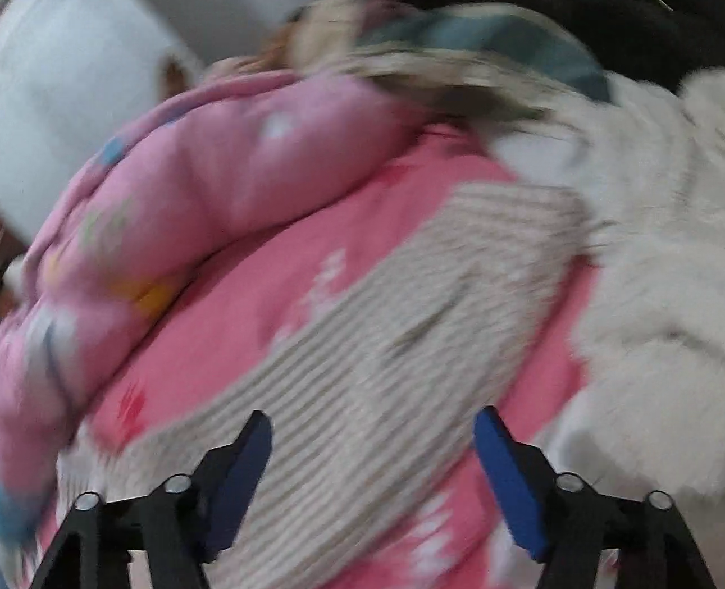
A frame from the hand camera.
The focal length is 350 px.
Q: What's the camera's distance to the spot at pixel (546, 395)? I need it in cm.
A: 15.1
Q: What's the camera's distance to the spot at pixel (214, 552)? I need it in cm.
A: 5.8
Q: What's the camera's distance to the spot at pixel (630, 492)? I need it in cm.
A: 9.8
